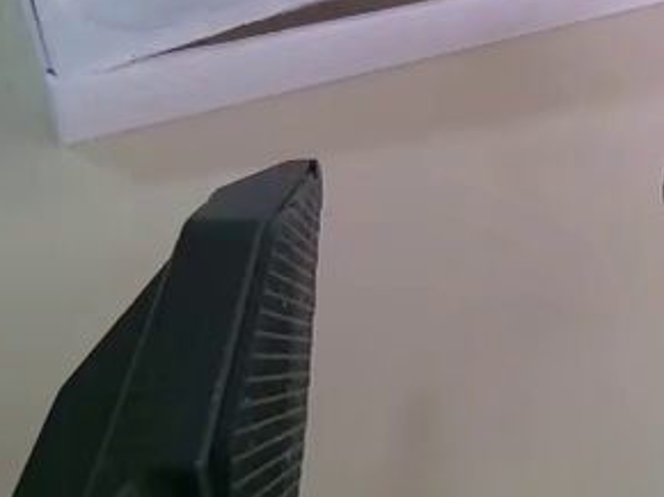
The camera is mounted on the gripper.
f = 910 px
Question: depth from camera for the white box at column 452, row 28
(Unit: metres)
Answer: roughly 0.175 metres

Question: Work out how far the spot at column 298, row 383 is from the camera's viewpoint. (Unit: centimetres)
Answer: roughly 8.3 centimetres

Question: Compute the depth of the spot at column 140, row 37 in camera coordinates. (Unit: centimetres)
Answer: roughly 14.6 centimetres

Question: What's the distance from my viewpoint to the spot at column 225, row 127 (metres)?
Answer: roughly 0.174 metres

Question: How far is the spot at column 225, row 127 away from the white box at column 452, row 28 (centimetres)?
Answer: roughly 4.8 centimetres

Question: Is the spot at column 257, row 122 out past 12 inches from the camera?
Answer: no

